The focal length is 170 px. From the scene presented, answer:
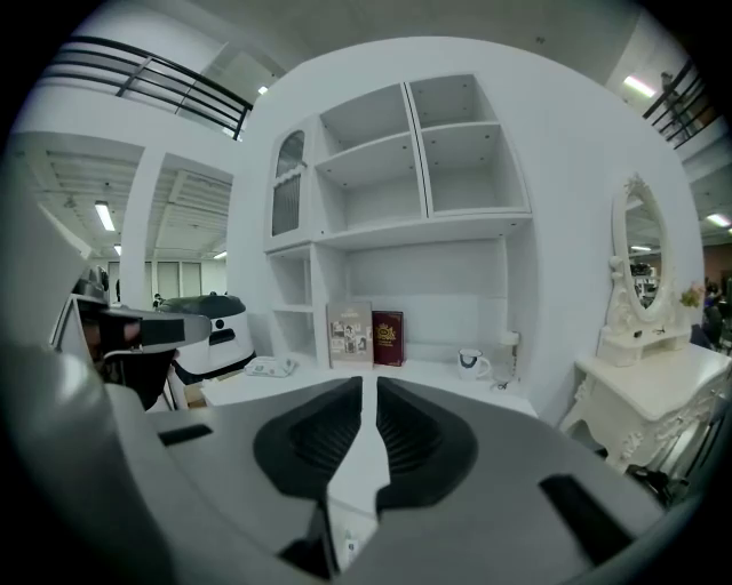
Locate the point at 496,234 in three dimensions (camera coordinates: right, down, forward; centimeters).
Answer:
(45.4, -20.0, 52.1)

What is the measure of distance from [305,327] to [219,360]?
0.561 m

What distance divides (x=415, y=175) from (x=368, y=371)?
86.5 centimetres

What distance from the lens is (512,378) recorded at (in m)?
0.423

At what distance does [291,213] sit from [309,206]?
0.107 meters

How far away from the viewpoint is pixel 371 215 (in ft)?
2.551

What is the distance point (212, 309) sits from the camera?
768 mm

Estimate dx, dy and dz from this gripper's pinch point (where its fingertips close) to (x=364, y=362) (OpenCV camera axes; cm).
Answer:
(-1.6, 23.2, 54.2)

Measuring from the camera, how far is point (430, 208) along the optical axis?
44.4 centimetres

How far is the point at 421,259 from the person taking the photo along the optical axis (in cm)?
70.4

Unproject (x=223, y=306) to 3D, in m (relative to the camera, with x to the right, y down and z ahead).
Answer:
(-0.869, 0.097, 0.842)

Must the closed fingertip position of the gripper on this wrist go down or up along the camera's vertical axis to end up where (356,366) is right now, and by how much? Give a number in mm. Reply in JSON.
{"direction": "down", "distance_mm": 249}

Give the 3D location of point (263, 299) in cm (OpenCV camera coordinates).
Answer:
(-79.3, 7.0, 116.6)

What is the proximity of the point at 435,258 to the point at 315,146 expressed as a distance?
0.700m

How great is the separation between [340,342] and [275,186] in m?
0.768

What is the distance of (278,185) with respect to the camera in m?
0.672

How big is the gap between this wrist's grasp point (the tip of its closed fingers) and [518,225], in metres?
0.589

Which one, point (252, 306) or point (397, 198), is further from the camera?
point (252, 306)

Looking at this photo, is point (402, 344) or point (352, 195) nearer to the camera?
point (402, 344)

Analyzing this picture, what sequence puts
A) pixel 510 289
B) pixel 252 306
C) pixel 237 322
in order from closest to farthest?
1. pixel 510 289
2. pixel 237 322
3. pixel 252 306

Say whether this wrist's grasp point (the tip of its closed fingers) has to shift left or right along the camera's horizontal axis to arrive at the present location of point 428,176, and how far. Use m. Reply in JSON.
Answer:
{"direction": "right", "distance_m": 0.178}

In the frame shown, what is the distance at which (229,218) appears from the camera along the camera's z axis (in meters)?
1.418

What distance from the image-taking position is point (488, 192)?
0.563 meters

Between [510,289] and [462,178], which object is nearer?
[510,289]

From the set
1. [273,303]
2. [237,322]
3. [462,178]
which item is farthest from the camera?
[237,322]

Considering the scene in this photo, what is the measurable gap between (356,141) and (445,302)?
0.948m

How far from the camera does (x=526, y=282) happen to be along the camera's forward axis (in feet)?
1.337
